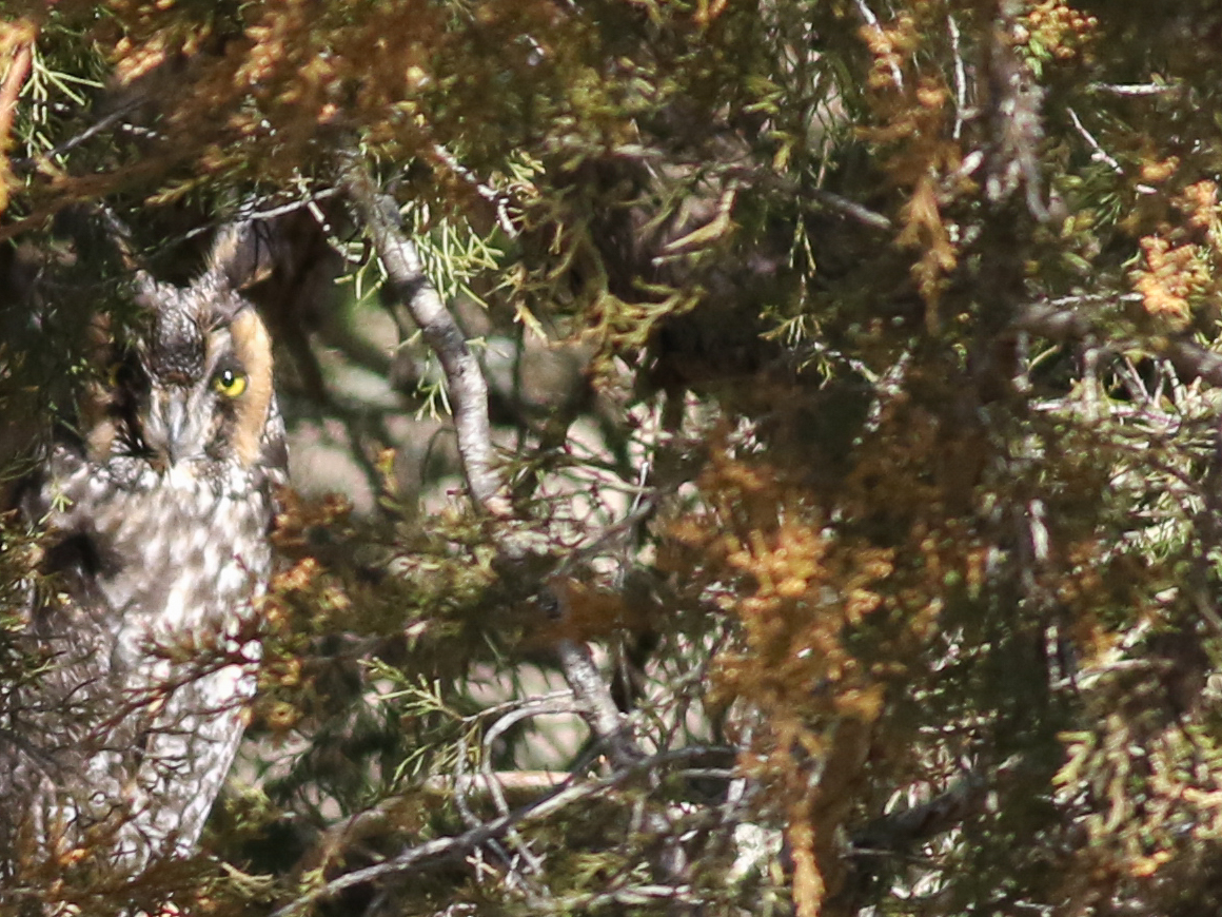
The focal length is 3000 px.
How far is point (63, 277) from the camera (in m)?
1.289
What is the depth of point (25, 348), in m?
1.283
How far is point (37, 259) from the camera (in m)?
1.296
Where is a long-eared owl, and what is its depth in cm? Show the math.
Location: (146, 587)
Opposite edges: (66, 851), (244, 226)
Apparent span = √((244 - 66)² + (851 - 226)²) = 650 px
Actual span ≈ 30.0 cm
Distance from the camera = focal length · actual span / apparent span = 3000 · 30.0 / 650 = 138.5 cm
